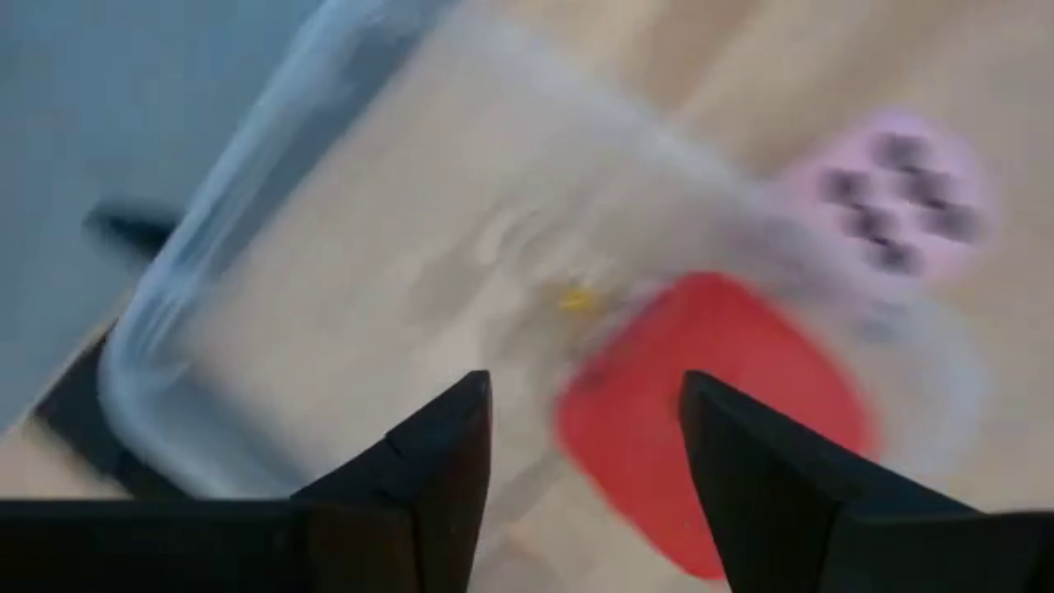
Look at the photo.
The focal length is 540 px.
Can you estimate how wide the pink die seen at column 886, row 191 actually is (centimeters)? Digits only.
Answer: 9.6
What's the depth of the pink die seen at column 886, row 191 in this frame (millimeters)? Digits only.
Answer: 317
